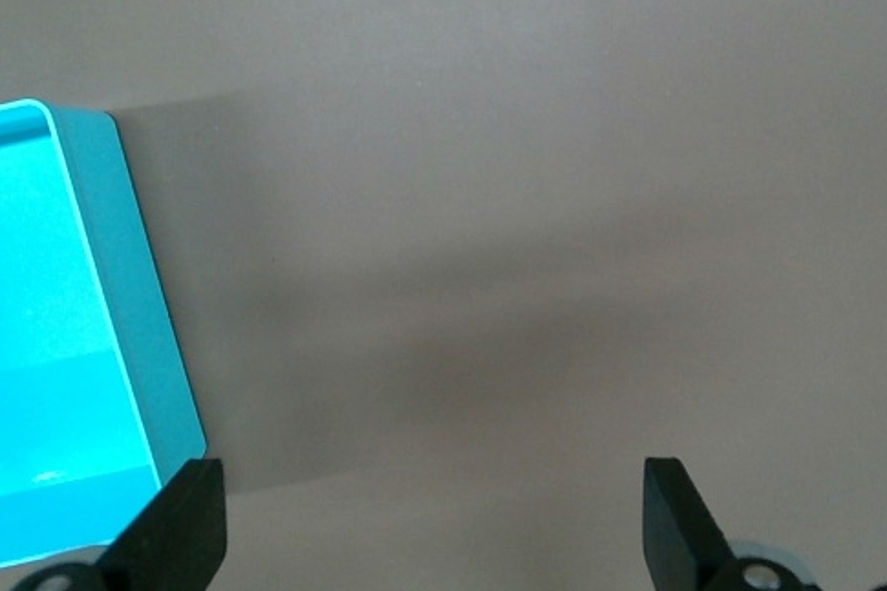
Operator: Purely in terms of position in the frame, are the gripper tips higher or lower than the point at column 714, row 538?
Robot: In the frame, the gripper tips appear higher than the point at column 714, row 538.
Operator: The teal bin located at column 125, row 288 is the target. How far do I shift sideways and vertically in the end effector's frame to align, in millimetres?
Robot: Shift 252 millimetres to the left and 32 millimetres down.
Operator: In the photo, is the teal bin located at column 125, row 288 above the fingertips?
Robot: Yes.
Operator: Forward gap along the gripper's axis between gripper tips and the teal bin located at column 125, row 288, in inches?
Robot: About 13.9 inches.
